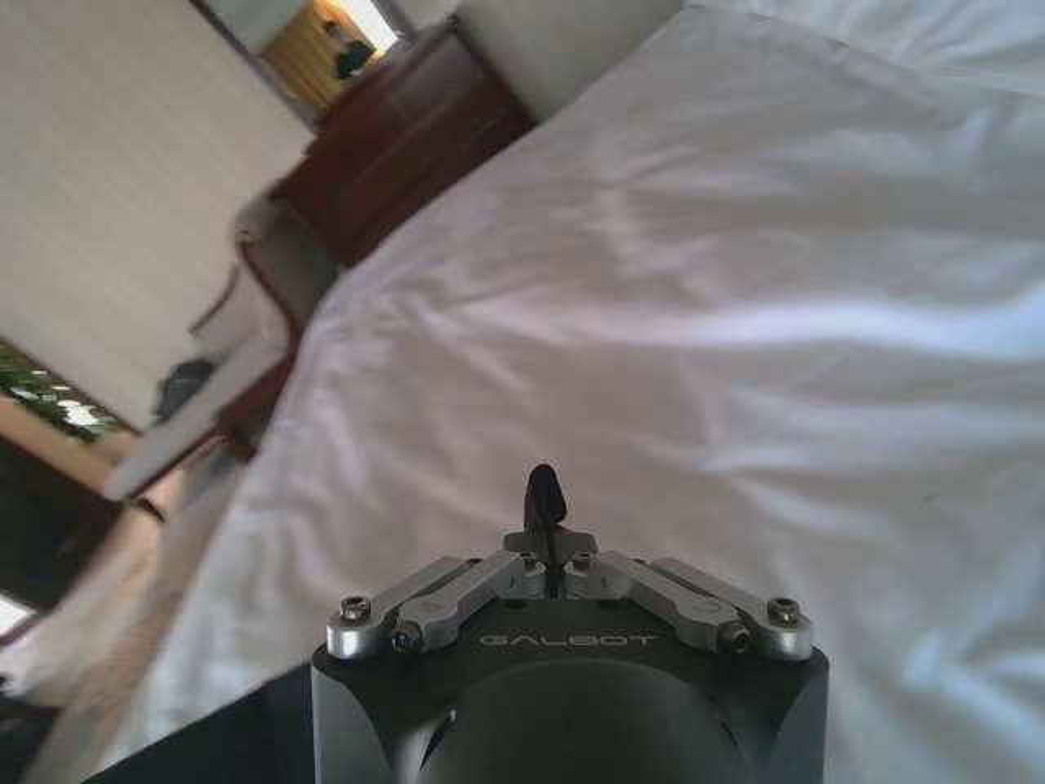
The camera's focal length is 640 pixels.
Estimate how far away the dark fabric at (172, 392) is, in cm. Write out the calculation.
Physical size ≈ 41.3 cm
Edge pixels: (153, 412), (205, 360)
Apparent size = √((205 - 153)² + (412 - 360)²) = 74 px
Depth = focal length · physical size / apparent size = 640 · 41.3 / 74 = 357.2 cm
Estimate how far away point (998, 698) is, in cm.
24.3
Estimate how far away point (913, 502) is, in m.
0.319
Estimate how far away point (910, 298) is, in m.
0.383
